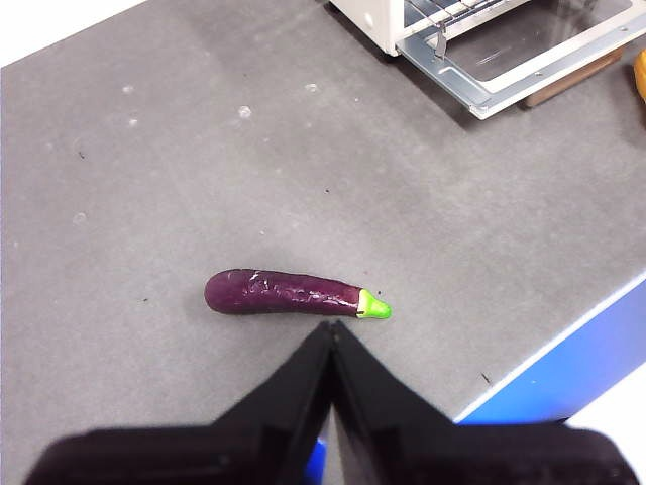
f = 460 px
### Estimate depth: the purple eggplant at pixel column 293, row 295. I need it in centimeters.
Close to 39.8 cm.

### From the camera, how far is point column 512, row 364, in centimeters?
38.0 cm from the camera.

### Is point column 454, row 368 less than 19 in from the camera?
Yes.

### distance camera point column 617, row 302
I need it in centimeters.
That's 39.4 cm.

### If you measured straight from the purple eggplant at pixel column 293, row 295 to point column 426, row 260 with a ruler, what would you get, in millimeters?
Estimated: 134 mm.

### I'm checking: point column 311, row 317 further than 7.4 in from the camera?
Yes.

